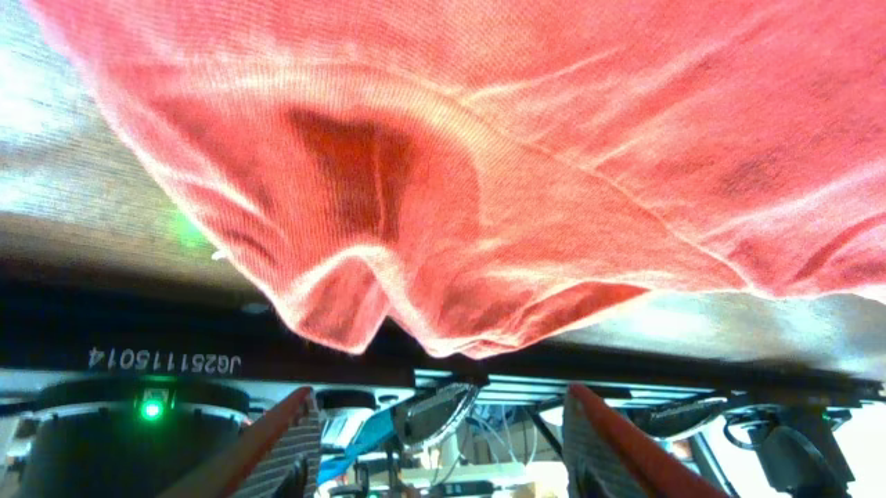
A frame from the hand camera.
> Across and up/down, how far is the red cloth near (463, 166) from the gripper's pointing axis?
right: 0.006 m, then up: 0.042 m
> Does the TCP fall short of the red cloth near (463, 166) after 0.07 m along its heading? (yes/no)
no
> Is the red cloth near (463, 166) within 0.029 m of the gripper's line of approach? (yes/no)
no
